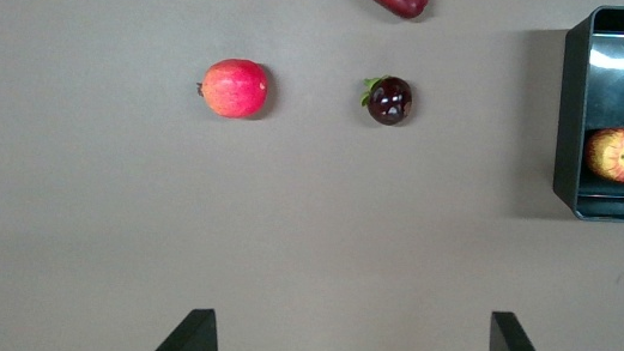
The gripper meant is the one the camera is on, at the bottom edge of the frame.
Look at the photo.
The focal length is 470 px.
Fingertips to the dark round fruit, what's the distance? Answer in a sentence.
From the fingertips, the distance to the dark round fruit comes to 17.1 inches.
